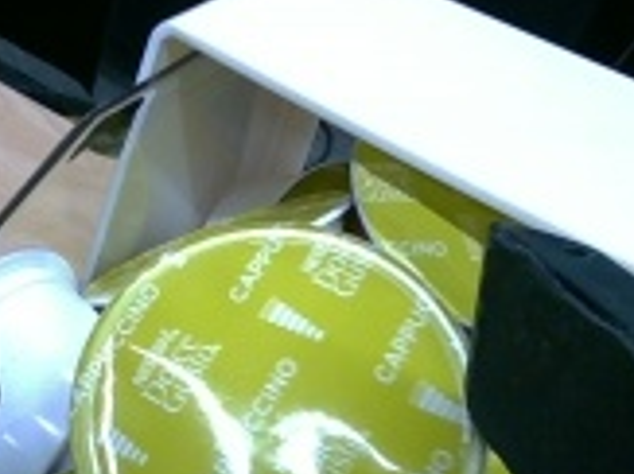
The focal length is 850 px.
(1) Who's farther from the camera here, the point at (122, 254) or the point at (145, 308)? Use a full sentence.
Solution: Of the point at (122, 254) and the point at (145, 308), the one sitting further away is the point at (122, 254).
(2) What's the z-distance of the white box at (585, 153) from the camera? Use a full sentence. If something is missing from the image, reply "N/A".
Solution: Along the camera's viewing axis, the white box at (585, 153) is 159 millimetres out.
